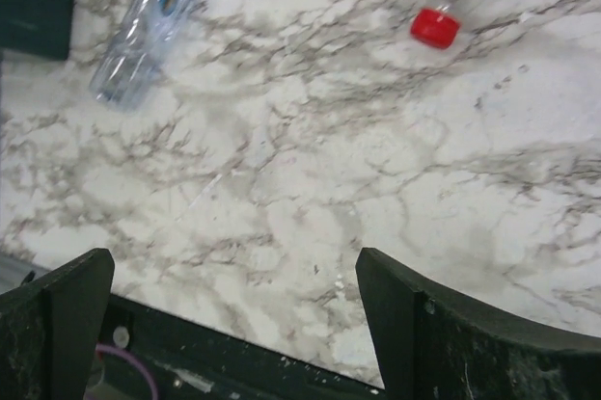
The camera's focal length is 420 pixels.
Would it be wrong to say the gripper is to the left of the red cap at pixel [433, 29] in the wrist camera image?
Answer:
no
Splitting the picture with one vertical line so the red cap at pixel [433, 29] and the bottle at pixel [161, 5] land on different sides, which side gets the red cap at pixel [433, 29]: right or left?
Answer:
right
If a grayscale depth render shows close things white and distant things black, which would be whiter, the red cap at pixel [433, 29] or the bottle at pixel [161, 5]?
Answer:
the red cap
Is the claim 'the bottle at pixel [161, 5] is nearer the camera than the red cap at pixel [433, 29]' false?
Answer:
yes
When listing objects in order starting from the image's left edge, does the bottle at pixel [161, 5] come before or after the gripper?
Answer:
before
